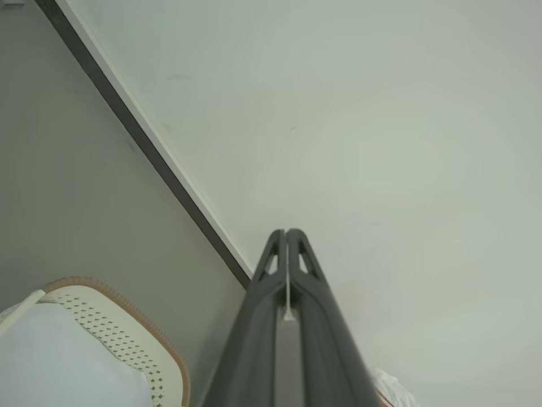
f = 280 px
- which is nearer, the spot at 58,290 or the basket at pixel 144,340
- the spot at 58,290
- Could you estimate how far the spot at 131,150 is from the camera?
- 65.5cm
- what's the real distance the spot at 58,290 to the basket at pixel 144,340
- 14.7cm
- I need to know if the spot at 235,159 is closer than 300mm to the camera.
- no
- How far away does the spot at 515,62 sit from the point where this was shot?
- 46.1cm
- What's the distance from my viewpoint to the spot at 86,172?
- 53.9cm
